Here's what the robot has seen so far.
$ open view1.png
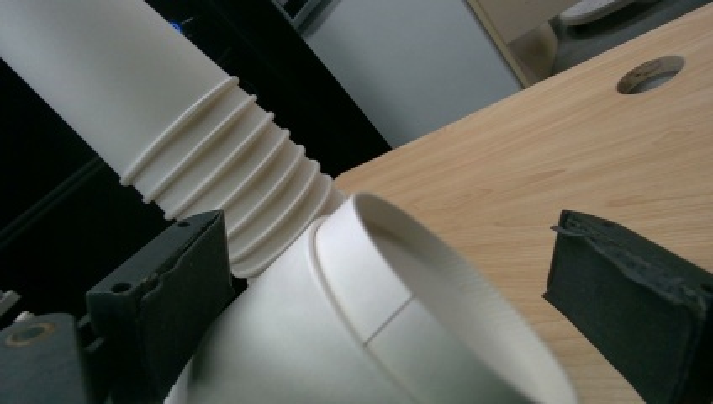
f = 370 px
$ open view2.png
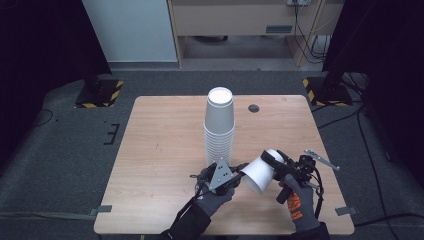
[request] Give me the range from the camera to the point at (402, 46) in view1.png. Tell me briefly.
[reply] Looks like 5.3 feet.
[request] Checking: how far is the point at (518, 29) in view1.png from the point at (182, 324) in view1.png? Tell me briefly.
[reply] Straight line: 5.4 feet.
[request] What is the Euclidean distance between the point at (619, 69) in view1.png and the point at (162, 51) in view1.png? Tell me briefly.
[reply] About 1.3 feet apart.
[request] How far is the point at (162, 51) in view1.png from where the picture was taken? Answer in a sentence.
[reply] It's roughly 0.6 feet from the lens.
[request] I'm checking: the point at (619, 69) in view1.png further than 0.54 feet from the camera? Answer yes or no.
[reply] yes
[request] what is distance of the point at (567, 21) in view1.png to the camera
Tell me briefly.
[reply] 5.6 feet or so.
